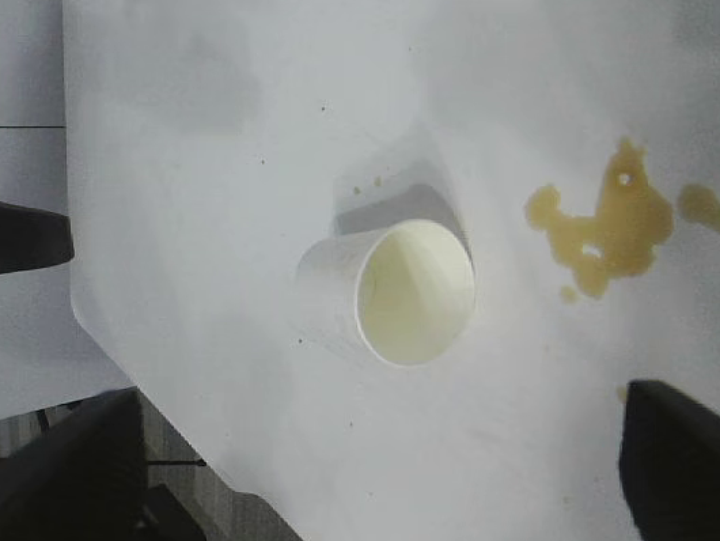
cup pixel = (386, 294)
the stain at (610, 226) camera distance = 0.29m
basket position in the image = not visible
viewer distance to point (151, 214) = 0.64m
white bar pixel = not found
